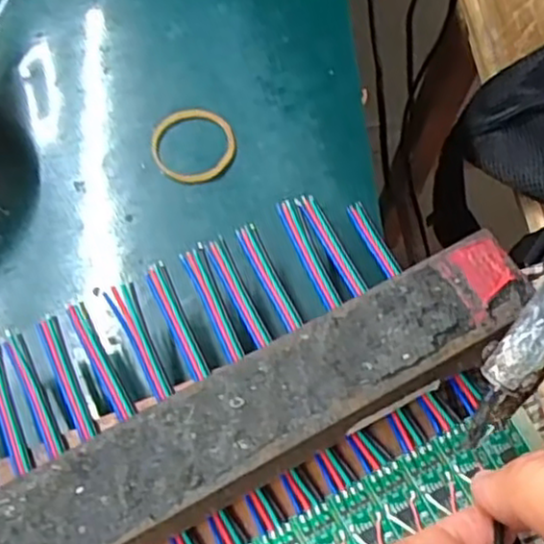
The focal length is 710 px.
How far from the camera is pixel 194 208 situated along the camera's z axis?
0.280m

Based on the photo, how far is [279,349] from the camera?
20.8 cm

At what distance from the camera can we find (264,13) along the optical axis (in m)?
0.320

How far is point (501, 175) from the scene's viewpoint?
0.521 m

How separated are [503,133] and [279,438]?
0.397 metres

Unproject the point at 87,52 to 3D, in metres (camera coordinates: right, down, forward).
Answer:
(-0.071, -0.085, 0.323)

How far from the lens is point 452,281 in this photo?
0.211 m

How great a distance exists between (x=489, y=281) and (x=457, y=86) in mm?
601

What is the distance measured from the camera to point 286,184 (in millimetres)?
281

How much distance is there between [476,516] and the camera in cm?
18.1

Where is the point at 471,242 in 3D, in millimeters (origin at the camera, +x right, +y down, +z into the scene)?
(62, -9, 217)

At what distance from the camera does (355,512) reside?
200mm

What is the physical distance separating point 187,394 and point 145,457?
21 mm

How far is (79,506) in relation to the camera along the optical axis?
0.193m

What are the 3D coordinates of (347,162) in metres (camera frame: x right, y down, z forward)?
(0.030, -0.040, 0.281)

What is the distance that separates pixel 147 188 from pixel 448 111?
570 mm
